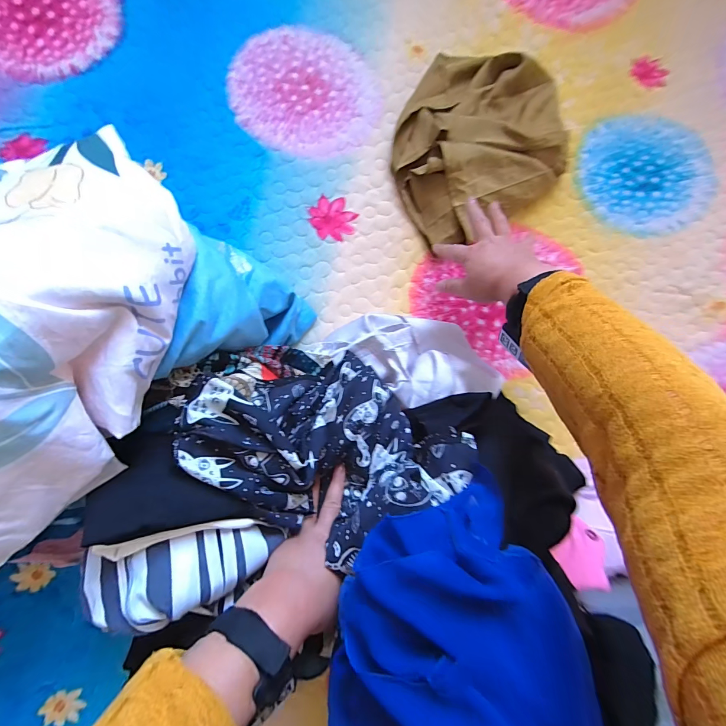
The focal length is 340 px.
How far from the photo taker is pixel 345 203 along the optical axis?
525 millimetres

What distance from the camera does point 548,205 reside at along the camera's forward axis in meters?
0.545

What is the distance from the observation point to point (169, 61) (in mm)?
506

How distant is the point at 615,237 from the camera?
21.84 inches

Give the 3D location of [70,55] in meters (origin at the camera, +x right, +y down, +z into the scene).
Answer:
(-0.427, -0.449, 0.498)

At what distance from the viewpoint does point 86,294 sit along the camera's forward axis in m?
0.267

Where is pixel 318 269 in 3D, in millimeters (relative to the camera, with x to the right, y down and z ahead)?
(-68, -143, 519)

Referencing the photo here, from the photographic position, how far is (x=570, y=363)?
0.262 metres

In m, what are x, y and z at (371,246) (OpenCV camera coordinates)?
(0.013, -0.179, 0.524)

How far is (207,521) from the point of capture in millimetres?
336

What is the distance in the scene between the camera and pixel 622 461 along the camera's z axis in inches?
8.41

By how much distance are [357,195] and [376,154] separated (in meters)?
0.071

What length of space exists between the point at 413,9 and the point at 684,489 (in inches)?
28.58

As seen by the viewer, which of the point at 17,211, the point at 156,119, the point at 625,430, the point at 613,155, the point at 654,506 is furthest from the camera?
the point at 613,155

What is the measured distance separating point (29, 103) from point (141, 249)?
17.33 inches

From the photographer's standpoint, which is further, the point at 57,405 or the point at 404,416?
the point at 404,416

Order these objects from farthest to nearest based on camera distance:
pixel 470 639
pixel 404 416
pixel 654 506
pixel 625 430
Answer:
1. pixel 404 416
2. pixel 470 639
3. pixel 625 430
4. pixel 654 506

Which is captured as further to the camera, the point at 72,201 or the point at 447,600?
the point at 72,201

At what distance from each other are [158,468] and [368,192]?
0.466 m

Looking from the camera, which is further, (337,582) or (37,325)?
(337,582)

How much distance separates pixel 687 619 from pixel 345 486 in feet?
1.065

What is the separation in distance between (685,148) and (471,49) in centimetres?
38.9

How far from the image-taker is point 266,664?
255mm
